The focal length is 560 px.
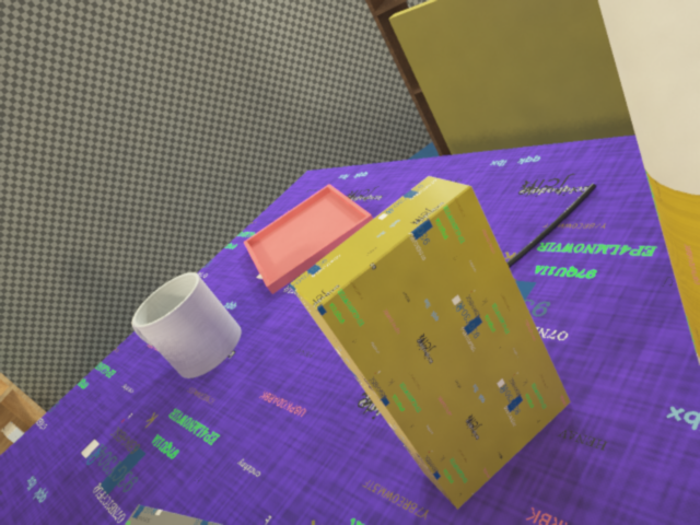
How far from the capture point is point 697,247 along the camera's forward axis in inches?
8.99

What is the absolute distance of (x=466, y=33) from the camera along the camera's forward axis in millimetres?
1001

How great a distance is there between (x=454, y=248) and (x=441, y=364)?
63 mm

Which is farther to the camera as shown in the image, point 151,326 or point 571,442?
point 151,326

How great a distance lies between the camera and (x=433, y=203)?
27.9 centimetres

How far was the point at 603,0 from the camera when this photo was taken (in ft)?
0.647

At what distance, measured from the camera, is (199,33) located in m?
2.666

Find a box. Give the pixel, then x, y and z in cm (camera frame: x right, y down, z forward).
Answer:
(438, 335), at (4.6, 3.8, 29.1)

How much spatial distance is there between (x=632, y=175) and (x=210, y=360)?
0.451 meters

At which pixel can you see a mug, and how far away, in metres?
(188, 326), 0.578 metres

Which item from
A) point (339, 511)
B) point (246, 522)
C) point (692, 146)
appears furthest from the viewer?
point (246, 522)

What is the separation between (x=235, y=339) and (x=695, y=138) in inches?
19.91

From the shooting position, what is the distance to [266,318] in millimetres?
631

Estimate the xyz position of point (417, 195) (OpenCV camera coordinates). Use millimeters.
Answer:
(35, -35, 295)

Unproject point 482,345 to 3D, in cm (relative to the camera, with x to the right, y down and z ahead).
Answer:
(7.2, 4.5, 30.7)

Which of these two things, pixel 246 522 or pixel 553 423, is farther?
pixel 246 522

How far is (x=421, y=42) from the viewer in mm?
1074

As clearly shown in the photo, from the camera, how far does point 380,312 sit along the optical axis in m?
0.272

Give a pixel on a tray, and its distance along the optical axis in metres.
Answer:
(304, 236), 0.748 metres

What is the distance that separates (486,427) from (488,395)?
0.068ft
